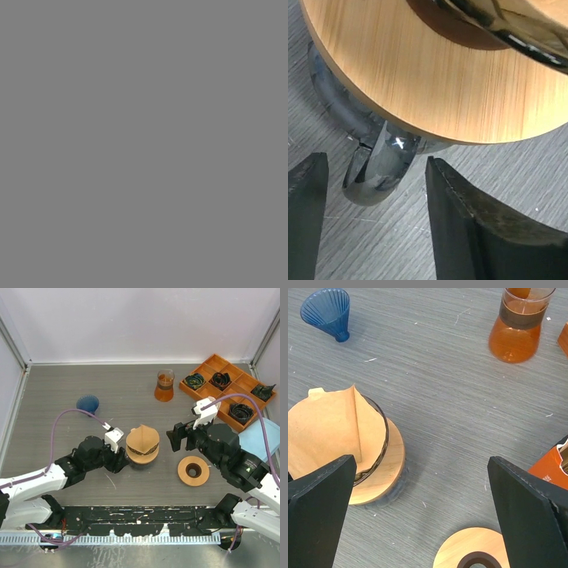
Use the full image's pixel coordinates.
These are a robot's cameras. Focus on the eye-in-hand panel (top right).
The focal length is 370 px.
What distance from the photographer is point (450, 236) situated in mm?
99

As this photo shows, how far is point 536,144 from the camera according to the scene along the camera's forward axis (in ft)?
0.810

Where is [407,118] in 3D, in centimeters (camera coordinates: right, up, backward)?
(-0.7, 0.7, -11.0)

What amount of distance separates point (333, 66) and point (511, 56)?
0.186 feet

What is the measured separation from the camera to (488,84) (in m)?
0.118

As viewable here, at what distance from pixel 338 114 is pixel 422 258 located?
0.317ft

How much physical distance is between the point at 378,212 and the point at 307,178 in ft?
0.348

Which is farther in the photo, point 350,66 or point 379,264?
point 379,264

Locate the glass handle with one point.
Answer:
(377, 170)

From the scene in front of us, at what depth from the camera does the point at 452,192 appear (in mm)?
103

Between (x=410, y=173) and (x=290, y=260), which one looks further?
(x=410, y=173)

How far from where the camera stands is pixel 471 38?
116 mm

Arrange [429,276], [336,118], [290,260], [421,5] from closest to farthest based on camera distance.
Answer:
[290,260]
[421,5]
[336,118]
[429,276]

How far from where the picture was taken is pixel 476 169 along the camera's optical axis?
23.2 cm

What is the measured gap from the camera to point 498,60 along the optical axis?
0.393ft

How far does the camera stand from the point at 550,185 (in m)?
0.248

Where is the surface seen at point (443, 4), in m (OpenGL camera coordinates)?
(0.005, 0.041, -0.112)

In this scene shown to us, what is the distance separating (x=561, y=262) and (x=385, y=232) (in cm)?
17.2
